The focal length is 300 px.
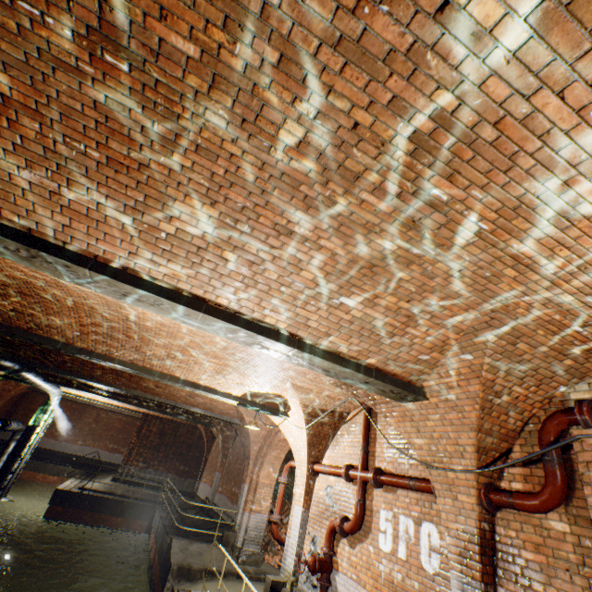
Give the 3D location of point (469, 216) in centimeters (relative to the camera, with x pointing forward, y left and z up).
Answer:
(218, -128, 58)

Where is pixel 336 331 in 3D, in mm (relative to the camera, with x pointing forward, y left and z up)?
(3717, -505, -447)

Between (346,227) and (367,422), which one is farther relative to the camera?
(367,422)

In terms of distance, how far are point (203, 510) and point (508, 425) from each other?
16556mm

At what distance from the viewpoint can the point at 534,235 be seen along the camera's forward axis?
220 centimetres

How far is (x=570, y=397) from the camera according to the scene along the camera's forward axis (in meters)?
3.86

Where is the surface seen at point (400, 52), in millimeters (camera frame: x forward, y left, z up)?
(1445, -513, 1190)

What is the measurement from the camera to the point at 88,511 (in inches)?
592

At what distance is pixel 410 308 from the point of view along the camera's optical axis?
3250mm

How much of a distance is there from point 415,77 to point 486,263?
167 cm

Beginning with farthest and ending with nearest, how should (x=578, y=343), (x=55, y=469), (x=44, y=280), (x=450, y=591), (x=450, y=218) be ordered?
(x=55, y=469), (x=44, y=280), (x=450, y=591), (x=578, y=343), (x=450, y=218)

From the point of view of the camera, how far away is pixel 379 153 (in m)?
1.92

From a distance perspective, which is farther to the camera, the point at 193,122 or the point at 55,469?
the point at 55,469

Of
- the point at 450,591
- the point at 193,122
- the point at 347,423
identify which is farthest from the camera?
the point at 347,423

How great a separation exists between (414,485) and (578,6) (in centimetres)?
606

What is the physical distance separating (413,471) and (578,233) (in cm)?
504

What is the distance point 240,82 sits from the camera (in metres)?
1.73

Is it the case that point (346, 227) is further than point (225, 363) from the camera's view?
No

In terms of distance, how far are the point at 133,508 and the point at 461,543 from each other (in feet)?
58.6

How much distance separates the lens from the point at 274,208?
248cm

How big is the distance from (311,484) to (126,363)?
5.81m

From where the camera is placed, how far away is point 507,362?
3.58m

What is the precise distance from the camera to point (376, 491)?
6074mm
